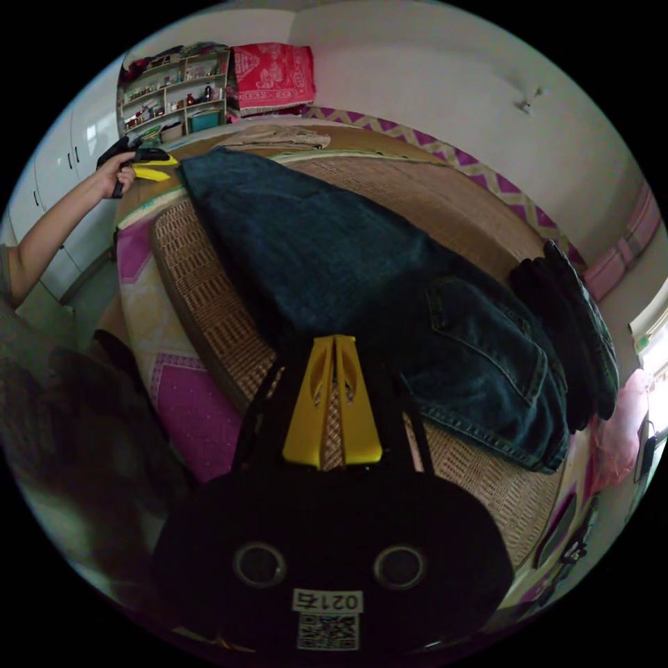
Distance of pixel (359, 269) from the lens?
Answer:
22.5 centimetres.
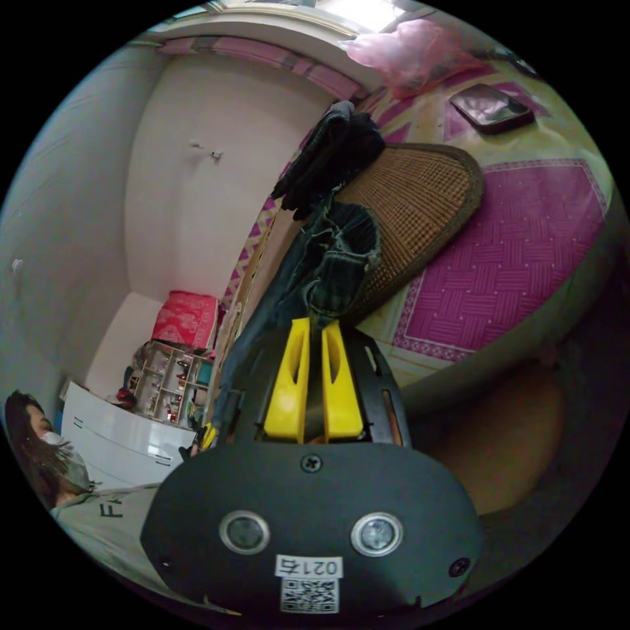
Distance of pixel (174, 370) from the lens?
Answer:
224.9 centimetres.
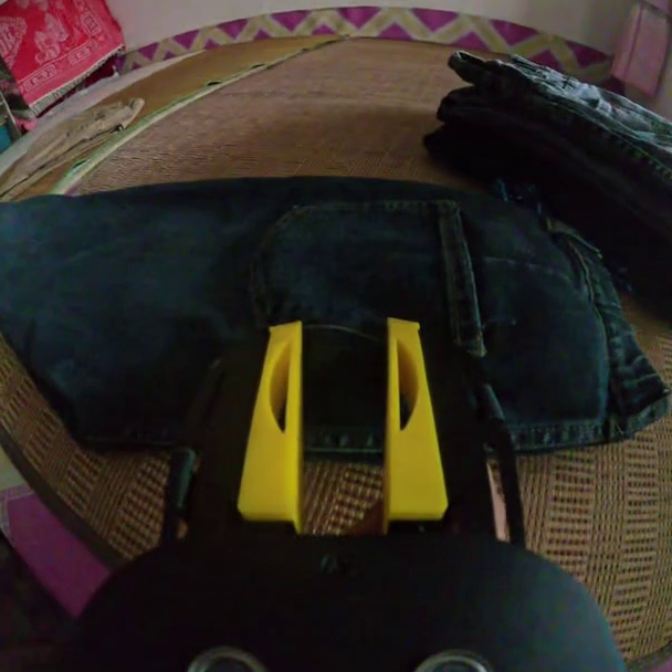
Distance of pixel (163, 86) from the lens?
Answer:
76.8 centimetres.
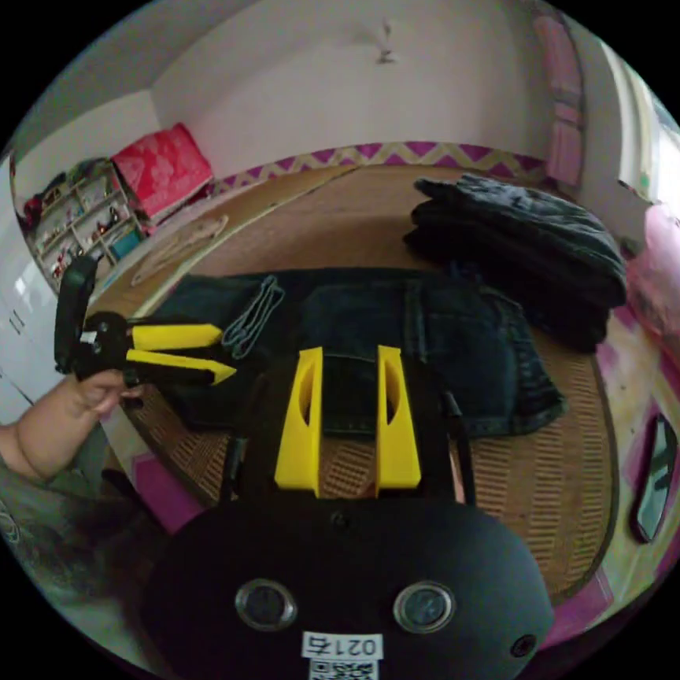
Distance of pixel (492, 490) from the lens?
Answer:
14.3 centimetres.
